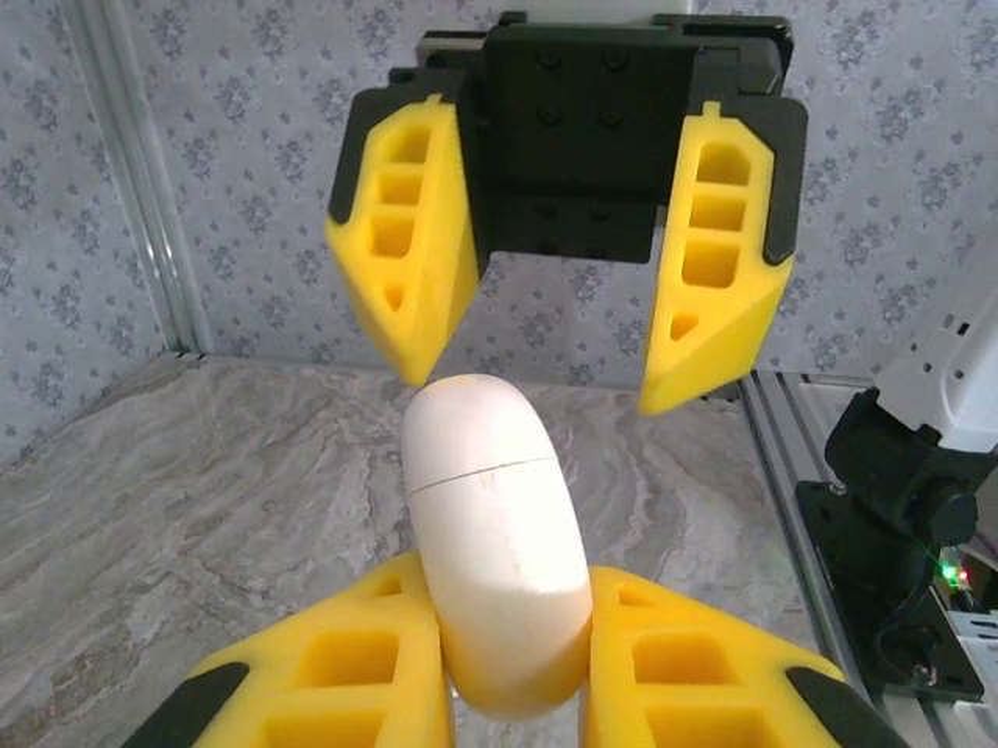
1. Can you estimate how long the case is?
Probably 1.7 in.
2. How far away does the case sit from the point where this was shot?
The case sits about 2.7 in away.
3. Tell me if the case would slide into a 2 in opening without touching the sides. Return a boolean.
true
